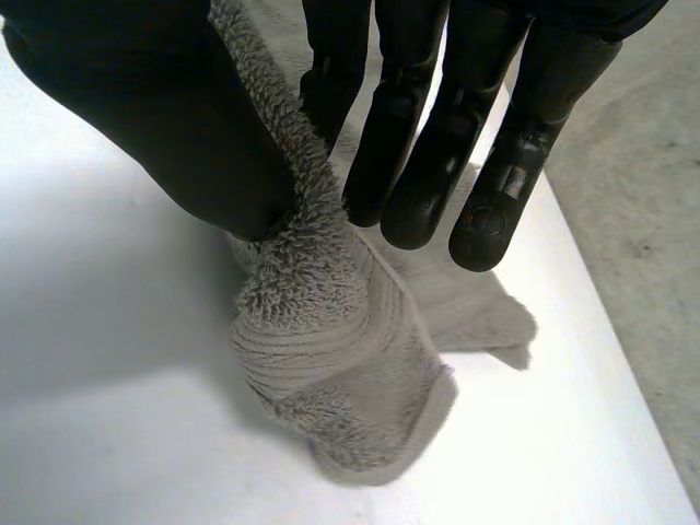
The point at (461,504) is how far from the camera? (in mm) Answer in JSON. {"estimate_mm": 234}
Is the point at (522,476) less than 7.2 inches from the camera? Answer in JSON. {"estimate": false}
